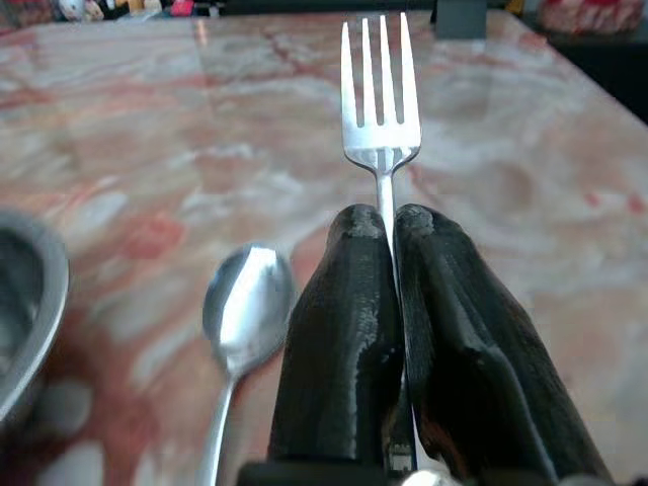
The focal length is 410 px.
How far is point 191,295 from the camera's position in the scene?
0.19 m

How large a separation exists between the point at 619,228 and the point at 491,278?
18.7 cm

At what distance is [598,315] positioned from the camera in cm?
16.6

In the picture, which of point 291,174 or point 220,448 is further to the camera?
point 291,174

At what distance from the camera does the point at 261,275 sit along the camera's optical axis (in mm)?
162

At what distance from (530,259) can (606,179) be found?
0.320 ft

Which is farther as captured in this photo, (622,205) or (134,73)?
(134,73)

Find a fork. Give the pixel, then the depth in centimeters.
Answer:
(381, 137), 12.0 centimeters

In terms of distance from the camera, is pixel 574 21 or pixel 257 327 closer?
pixel 257 327

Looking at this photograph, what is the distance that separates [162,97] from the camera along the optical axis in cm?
38.8

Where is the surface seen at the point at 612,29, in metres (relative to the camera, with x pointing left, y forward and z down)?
(-0.715, 1.027, -0.525)

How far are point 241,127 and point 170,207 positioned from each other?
0.367 feet

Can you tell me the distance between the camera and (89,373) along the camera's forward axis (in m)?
0.15

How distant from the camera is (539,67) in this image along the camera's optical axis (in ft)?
1.36

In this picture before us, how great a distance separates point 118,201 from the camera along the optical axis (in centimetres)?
24.9

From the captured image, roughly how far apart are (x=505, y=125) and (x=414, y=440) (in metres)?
0.29

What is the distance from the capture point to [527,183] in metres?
0.24

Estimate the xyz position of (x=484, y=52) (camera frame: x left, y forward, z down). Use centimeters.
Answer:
(-18.0, 46.1, -21.1)
